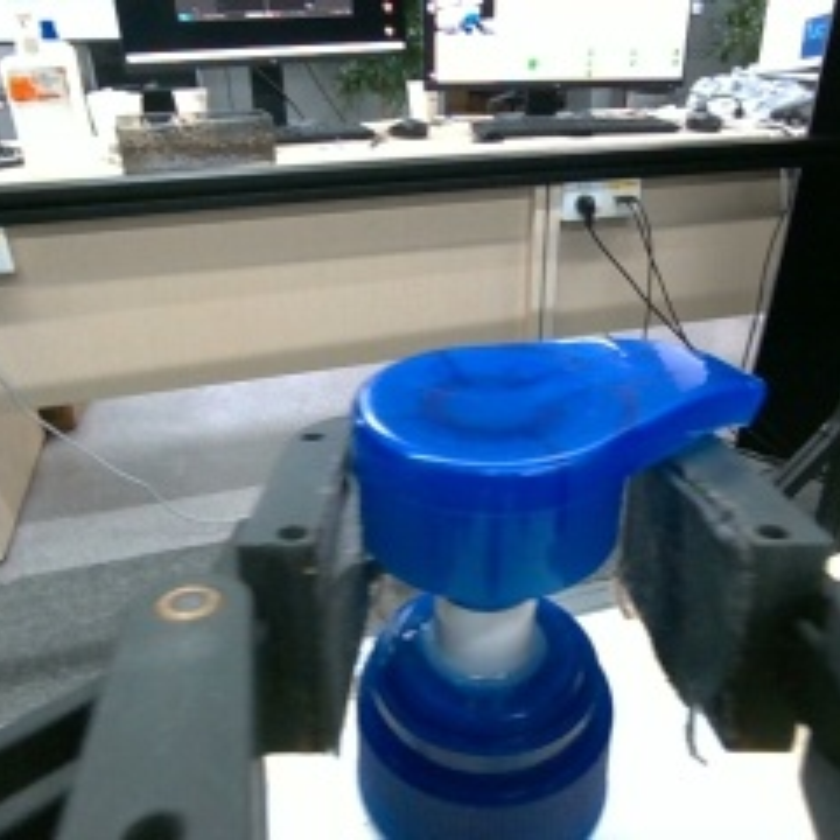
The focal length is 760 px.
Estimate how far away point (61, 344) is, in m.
1.417
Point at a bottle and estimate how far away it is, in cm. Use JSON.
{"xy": [36, 71], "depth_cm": 121.5}
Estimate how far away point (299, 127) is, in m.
1.697
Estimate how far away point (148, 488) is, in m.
1.823
